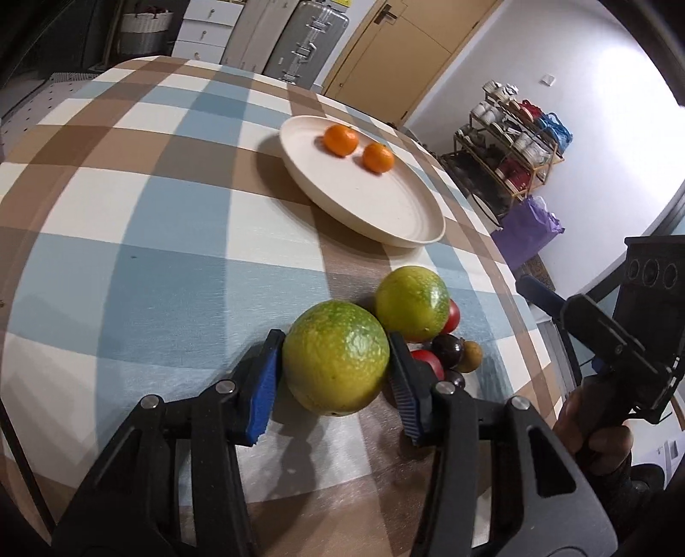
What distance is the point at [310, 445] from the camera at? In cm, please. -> 10 cm
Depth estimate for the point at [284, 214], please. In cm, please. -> 19 cm
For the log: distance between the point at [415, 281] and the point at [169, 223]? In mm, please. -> 150 mm
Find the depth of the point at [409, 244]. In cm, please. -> 20 cm
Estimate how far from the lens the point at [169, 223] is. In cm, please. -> 13 cm
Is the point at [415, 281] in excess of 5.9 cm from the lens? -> yes
